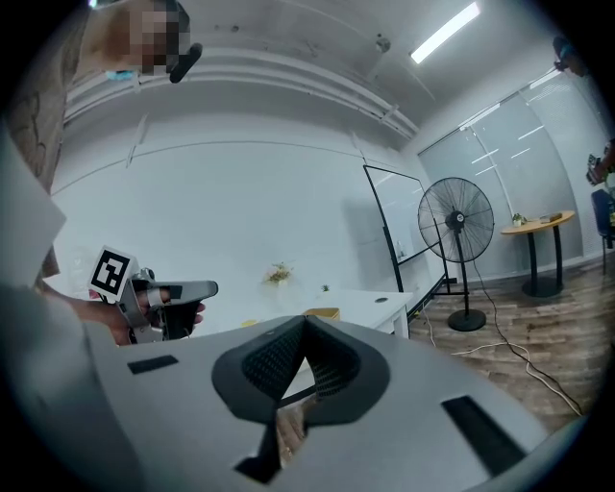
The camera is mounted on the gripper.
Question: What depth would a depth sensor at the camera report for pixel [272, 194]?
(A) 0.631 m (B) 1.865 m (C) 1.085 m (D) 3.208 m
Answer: C

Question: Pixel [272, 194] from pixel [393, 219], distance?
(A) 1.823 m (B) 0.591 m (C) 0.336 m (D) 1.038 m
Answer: D

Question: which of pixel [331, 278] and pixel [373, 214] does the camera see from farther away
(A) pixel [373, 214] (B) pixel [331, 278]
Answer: A

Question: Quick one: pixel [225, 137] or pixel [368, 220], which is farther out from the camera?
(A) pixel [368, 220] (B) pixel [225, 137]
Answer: A

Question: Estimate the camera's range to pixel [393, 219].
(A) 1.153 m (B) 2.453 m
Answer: A

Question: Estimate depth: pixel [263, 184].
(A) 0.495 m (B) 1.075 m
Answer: B

